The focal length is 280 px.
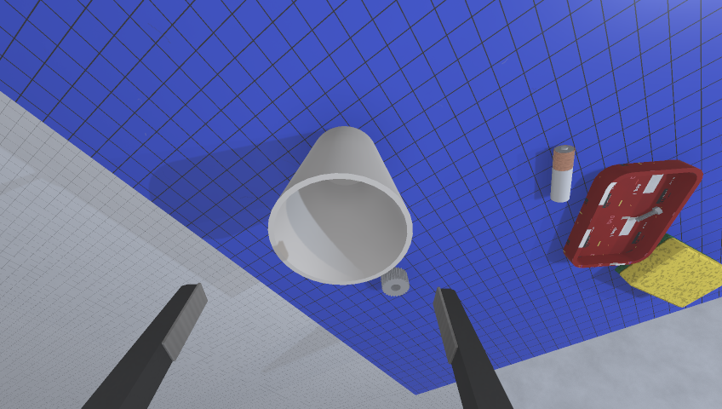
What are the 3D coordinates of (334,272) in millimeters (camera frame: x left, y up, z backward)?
(17, -43, -177)

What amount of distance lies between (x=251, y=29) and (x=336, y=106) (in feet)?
0.239

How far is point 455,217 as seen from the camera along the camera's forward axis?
274 mm

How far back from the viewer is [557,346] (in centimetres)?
41.2

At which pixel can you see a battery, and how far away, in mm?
(562,173), 234 mm

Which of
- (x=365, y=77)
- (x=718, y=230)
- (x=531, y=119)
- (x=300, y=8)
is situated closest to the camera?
(x=300, y=8)

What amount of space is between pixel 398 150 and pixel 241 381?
1991mm

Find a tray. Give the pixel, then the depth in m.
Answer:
(627,205), 0.268 m

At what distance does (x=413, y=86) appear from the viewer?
8.10 inches

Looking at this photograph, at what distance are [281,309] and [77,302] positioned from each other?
0.899 meters

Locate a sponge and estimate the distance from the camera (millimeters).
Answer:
[674,273], 291 millimeters

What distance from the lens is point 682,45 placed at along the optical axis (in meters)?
0.195

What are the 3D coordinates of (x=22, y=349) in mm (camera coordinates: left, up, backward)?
(1751, -751, -1455)

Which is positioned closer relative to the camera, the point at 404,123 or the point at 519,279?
the point at 404,123

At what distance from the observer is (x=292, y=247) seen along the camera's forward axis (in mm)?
169

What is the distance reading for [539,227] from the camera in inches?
11.19

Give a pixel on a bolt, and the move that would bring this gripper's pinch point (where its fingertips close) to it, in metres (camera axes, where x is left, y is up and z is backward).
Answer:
(650, 213), offset (-0.292, 0.024, -0.165)

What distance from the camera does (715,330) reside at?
0.530m

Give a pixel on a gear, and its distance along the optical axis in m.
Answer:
(395, 282), 0.301 m

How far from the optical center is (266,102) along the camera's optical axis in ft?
0.687

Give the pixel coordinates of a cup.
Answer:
[340, 213]

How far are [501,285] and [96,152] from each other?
418mm

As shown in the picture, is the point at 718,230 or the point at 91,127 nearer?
the point at 91,127
